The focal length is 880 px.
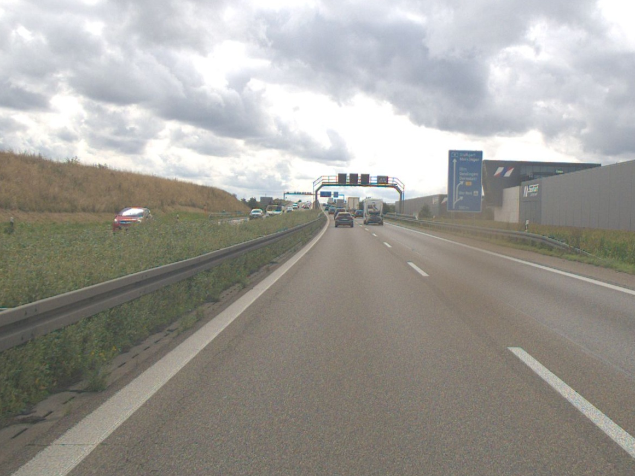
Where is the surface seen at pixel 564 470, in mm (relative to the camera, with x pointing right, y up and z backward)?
(1502, -1350, -5341)

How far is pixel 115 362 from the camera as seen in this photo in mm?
8008

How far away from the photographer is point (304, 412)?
6.91 meters

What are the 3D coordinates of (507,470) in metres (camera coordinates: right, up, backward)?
(1.13, -1.32, -5.23)

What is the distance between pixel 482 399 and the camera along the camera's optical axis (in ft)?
24.3

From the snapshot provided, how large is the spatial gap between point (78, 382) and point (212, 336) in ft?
10.4

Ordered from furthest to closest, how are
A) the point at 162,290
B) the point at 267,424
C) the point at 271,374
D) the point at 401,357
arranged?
the point at 162,290
the point at 401,357
the point at 271,374
the point at 267,424

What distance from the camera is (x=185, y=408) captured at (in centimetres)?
711

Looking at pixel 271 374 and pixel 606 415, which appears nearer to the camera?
pixel 606 415

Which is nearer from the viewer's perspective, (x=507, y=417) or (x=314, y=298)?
(x=507, y=417)

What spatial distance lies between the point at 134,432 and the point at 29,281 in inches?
83.9

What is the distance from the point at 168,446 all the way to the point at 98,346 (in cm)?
282

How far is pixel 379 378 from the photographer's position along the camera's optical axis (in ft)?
27.0

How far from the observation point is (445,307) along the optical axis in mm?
14597

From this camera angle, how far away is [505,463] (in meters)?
5.42

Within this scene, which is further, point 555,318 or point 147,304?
point 555,318

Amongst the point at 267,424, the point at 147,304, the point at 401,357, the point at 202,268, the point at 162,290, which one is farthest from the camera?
the point at 202,268

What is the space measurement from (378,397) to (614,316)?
23.2ft

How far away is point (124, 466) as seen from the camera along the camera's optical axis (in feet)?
18.4

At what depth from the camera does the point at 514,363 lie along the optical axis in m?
9.14

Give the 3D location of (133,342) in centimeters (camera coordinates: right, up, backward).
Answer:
(-208, -114, -1026)

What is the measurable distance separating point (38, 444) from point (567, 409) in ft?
13.0

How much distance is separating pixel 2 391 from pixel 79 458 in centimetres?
125
